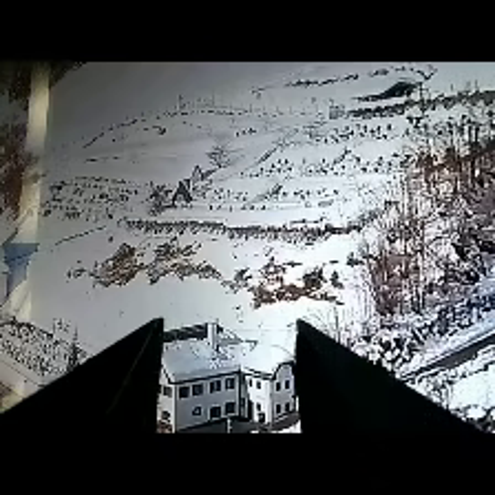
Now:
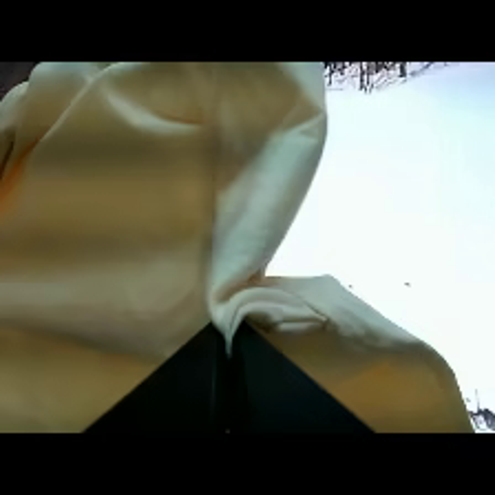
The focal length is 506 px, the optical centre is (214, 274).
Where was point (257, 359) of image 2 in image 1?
on the gripper
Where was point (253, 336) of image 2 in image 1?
on the gripper
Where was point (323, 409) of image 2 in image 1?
on the gripper
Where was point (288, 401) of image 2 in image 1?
on the gripper
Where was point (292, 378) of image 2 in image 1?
on the gripper
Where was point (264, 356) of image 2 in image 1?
on the gripper
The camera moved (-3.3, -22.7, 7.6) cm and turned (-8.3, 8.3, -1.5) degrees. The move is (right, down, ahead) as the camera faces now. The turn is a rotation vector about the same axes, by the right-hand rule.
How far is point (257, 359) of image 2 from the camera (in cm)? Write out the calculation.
Match in image 1: it moves with the camera, so can't triangulate
Depth ≈ 13.3 cm
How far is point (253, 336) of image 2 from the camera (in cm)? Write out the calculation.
Match in image 1: it moves with the camera, so can't triangulate
Depth ≈ 14.8 cm
